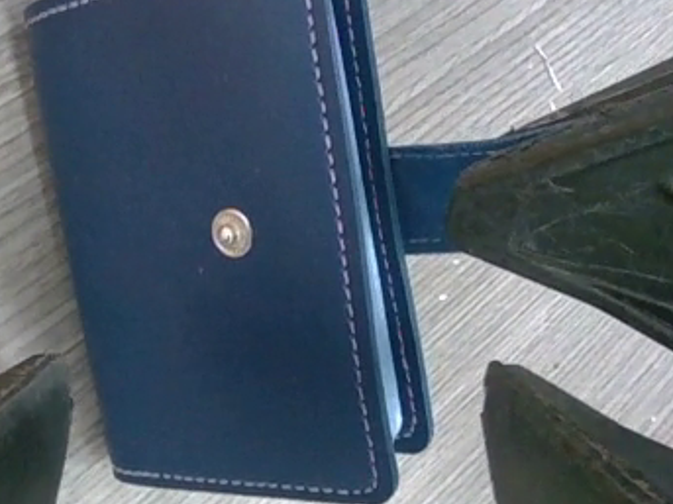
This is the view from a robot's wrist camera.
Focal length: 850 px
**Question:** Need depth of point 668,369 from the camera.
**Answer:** 0.317m

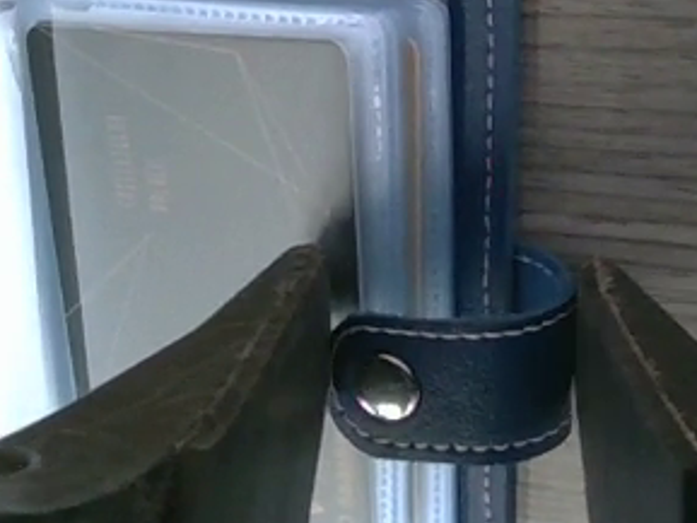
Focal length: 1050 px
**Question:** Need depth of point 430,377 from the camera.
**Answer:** 0.137m

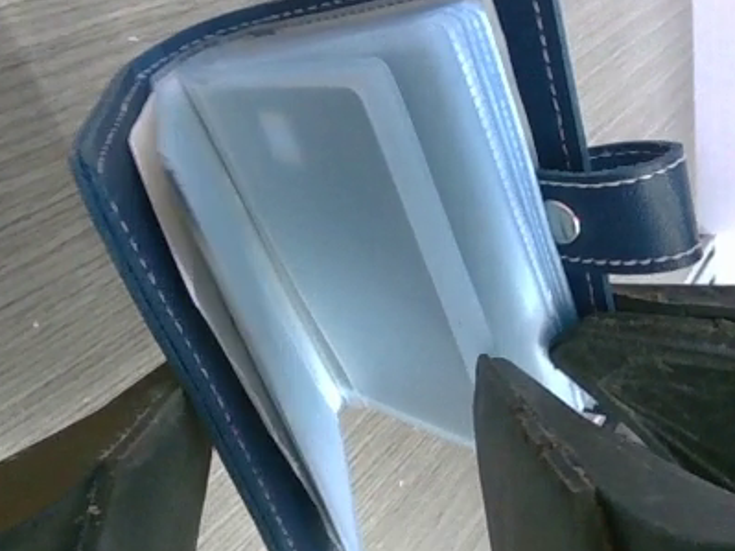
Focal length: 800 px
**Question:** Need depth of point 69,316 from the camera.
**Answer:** 0.201m

